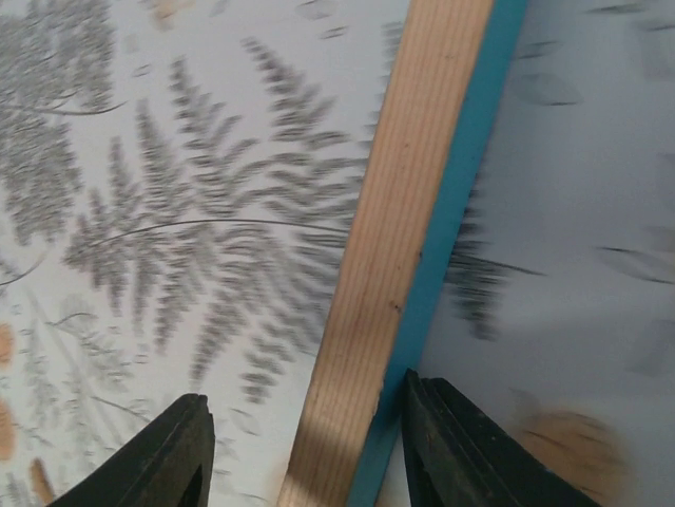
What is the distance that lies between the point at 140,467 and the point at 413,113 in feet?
0.231

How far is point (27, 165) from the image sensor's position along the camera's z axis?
182mm

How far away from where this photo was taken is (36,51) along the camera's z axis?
17.9cm

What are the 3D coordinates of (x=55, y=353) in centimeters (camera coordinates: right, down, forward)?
(-11.3, 4.0, 17.0)

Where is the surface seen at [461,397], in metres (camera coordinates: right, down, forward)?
(0.022, 0.026, 0.083)

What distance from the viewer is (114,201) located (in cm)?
15.2

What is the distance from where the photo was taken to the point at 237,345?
0.125 meters

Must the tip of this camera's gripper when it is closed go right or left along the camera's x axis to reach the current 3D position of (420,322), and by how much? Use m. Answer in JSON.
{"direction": "right", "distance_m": 0.023}

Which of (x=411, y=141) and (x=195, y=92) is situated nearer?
(x=411, y=141)

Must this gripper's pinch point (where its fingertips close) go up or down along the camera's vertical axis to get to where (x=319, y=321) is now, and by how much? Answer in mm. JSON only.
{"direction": "up", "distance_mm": 18}

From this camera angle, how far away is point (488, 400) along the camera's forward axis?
0.307 feet

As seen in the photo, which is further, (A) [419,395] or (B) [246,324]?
(B) [246,324]

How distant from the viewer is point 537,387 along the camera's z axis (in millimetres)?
89

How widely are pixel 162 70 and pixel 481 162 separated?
0.344 ft

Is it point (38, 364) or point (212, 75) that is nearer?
point (212, 75)

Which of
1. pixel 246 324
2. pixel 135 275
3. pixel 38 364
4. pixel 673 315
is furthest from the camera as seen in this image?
pixel 38 364

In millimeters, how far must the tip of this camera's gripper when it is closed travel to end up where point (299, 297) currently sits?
32

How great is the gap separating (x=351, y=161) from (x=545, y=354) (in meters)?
0.058

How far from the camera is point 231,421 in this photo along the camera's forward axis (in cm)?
12.6

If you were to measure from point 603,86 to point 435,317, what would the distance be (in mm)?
53

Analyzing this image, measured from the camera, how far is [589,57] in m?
0.086

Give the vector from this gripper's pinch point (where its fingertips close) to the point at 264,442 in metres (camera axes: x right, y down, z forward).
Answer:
(-0.014, 0.016, 0.025)

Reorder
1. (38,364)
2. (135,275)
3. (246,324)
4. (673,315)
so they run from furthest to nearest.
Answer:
(38,364) > (135,275) > (246,324) > (673,315)

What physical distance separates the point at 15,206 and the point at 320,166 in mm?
156

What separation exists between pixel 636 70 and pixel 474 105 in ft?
0.092

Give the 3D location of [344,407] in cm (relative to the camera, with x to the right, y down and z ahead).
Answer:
(0.1, 2.9, 8.7)

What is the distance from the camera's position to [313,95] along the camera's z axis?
0.374 feet
